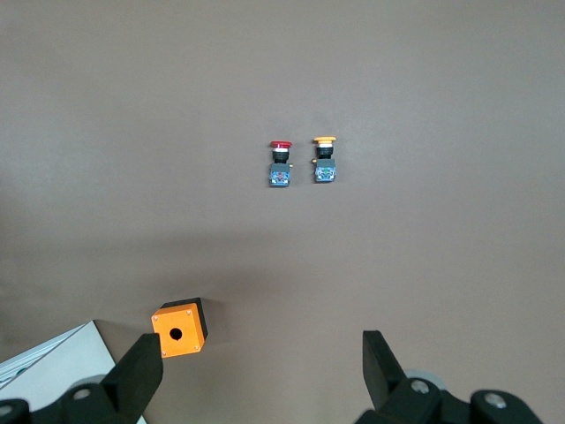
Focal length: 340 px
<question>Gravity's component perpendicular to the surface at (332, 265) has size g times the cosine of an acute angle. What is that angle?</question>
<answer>approx. 0°</answer>
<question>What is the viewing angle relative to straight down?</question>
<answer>approx. 6°</answer>
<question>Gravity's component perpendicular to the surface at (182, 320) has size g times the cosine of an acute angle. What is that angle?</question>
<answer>approx. 2°</answer>
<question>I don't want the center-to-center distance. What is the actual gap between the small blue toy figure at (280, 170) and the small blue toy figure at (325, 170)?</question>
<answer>approx. 1.4 inches</answer>
